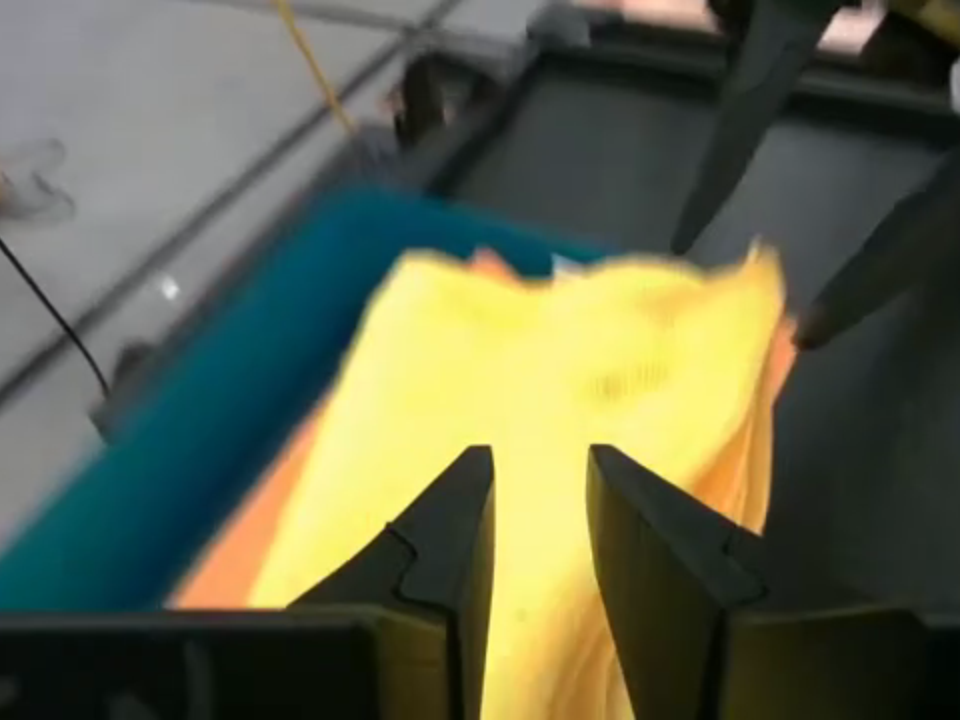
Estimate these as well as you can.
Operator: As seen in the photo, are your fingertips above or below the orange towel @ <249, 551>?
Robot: Above
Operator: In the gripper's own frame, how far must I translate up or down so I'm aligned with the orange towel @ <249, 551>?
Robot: 3.1 inches down
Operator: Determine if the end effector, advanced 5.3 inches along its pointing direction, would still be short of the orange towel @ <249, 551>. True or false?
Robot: False
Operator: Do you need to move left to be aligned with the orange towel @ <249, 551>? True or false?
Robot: True
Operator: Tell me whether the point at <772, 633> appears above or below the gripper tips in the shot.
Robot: Below
